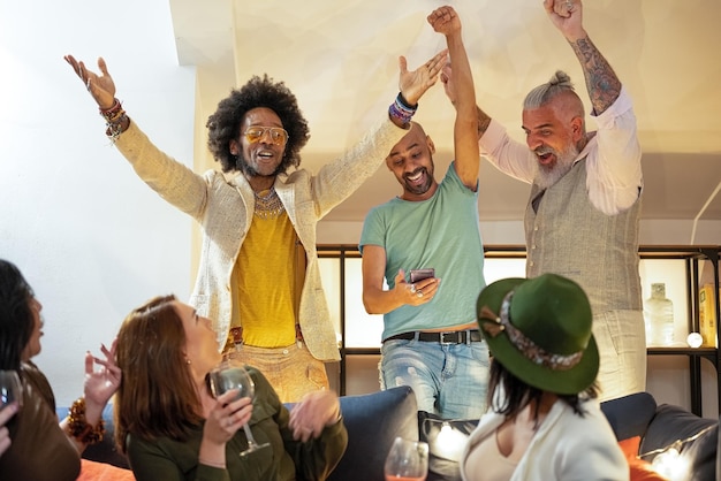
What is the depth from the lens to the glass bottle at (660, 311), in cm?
522.7
